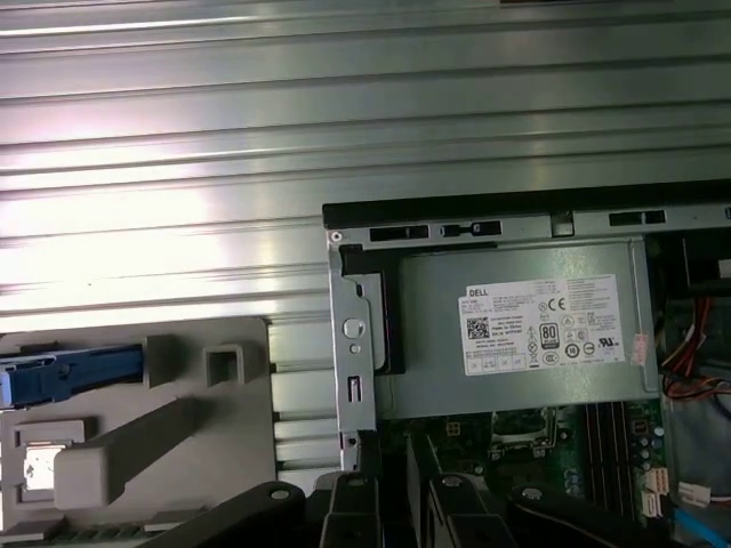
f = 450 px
1. whats closer to the camera the point at (668, 72) or the point at (388, 244)
The point at (388, 244)
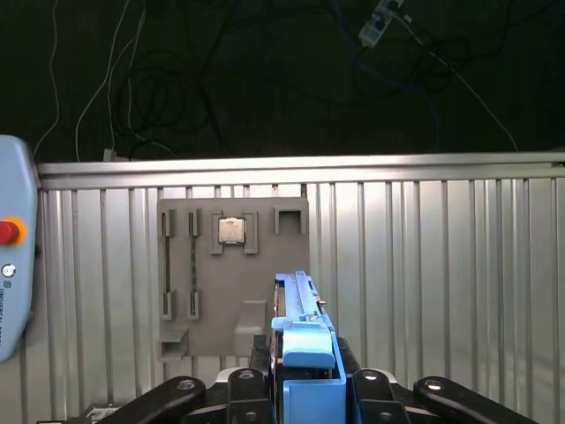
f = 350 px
2. whats closer to the camera the point at (136, 153) or the point at (312, 352)
The point at (312, 352)
